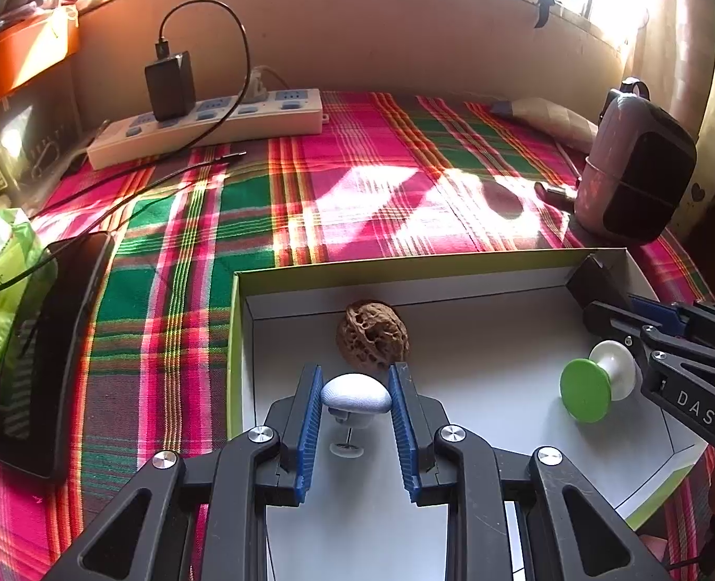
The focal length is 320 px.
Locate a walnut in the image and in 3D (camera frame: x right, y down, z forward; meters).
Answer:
(373, 334), at (0.006, 0.017, 0.123)

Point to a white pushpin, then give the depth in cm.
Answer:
(356, 394), 10.7 cm

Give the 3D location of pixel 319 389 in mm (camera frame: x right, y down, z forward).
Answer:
(-13, 35, 111)

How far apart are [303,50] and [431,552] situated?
484 millimetres

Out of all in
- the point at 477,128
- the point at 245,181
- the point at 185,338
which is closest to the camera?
the point at 185,338

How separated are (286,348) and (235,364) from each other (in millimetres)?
37

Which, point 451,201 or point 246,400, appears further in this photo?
point 451,201

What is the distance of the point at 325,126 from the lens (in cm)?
29.0

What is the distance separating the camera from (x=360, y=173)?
232mm

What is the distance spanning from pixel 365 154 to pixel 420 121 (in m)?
0.116

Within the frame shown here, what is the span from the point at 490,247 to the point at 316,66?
336 millimetres

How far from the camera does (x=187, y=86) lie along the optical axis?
9.32 inches

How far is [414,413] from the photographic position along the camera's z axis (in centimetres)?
8.5

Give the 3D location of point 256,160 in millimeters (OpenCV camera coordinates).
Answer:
(-82, -105, 238)

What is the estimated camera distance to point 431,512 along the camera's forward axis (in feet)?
0.337

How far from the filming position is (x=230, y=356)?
10.2 centimetres

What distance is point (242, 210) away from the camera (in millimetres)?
199

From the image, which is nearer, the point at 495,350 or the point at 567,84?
the point at 495,350

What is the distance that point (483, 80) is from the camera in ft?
1.251
